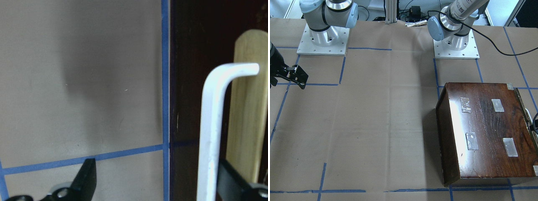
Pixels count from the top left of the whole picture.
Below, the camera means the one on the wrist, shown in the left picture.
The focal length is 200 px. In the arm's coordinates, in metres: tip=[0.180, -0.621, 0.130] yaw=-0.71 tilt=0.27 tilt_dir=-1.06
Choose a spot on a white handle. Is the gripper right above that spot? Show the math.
White handle: pixel (210, 138)
Going straight down, the gripper lands at: (123, 101)
Error right in the image ≈ 0.030 m
Error up in the image ≈ 0.020 m (as if seen from straight overhead; perspective puts the point's pixel below the landing spot)
Image right, in the arm's axes = (cos(yaw), sin(yaw)) = (cos(-0.71), sin(-0.71)) = (0.758, -0.652)
Image up, in the arm's axes = (-sin(yaw), cos(yaw)) = (0.652, 0.758)
Move = error right × image right + error up × image up = 0.030 × (0.758, -0.652) + 0.020 × (0.652, 0.758) = (0.036, -0.004) m
Target = tip + move = (0.180, -0.621) + (0.036, -0.004) = (0.216, -0.625) m
Length of the move = √(0.036² + (-0.004)²) = 0.036 m
Lined up (within 0.02 m)? 0.036 ≥ 0.02, so no
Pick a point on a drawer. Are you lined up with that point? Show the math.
Drawer: pixel (188, 62)
Going straight down, the gripper lands at: (123, 101)
Error right in the image ≈ 0.077 m
Error up in the image ≈ 0.055 m
Image right, in the arm's axes = (cos(yaw), sin(yaw)) = (cos(-0.71), sin(-0.71)) = (0.758, -0.652)
Image up, in the arm's axes = (-sin(yaw), cos(yaw)) = (0.652, 0.758)
Move = error right × image right + error up × image up = 0.077 × (0.758, -0.652) + 0.055 × (0.652, 0.758) = (0.094, -0.009) m
Target = tip + move = (0.180, -0.621) + (0.094, -0.009) = (0.274, -0.630) m
Length of the move = √(0.094² + (-0.009)²) = 0.094 m
Lined up (within 0.02 m)? 0.094 ≥ 0.02, so no
